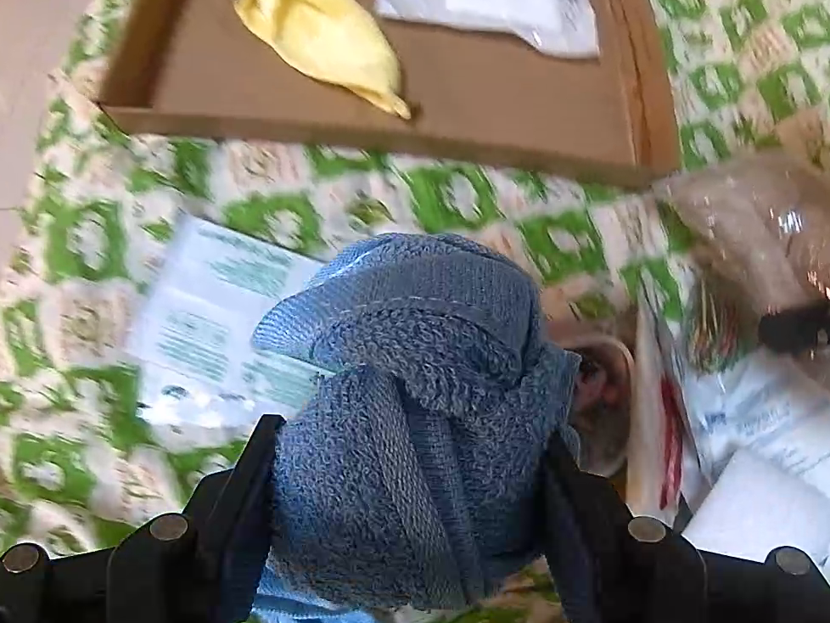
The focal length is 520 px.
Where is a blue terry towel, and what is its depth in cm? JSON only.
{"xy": [408, 464], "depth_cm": 9.2}
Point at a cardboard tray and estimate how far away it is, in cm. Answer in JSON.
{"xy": [187, 70], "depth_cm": 25.2}
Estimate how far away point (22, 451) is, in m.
0.189
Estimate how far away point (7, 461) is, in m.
0.187
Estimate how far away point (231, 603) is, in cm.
7.0
